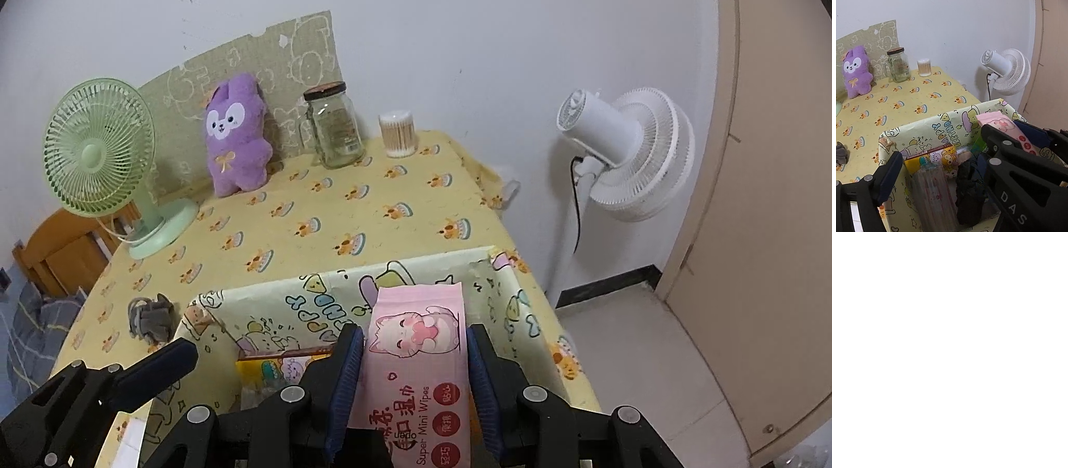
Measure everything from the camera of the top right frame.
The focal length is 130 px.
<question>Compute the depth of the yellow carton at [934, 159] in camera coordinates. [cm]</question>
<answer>16.5</answer>
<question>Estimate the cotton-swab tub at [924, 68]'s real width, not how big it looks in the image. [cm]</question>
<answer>5.5</answer>
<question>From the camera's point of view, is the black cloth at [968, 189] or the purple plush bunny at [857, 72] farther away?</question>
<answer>purple plush bunny</answer>
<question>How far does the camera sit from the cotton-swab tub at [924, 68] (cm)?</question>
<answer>49.0</answer>
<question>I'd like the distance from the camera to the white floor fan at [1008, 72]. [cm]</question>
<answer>55.2</answer>
